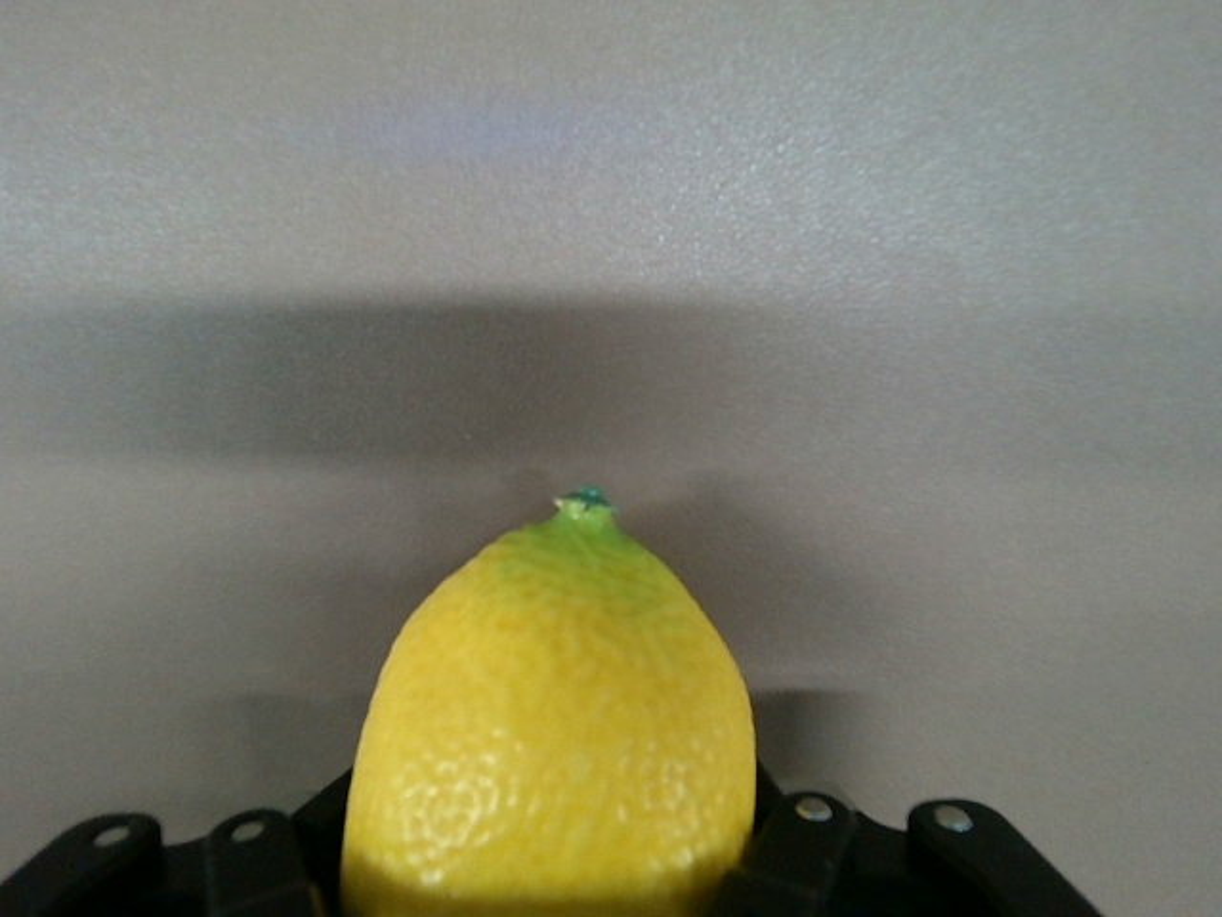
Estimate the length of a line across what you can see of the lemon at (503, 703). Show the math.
Actual size ≈ 5.8 cm
Edges: (371, 703), (749, 703)
Size in pixels = 749 − 371 = 378 px
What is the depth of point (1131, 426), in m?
0.135
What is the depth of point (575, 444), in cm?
13.9
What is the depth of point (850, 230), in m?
0.129
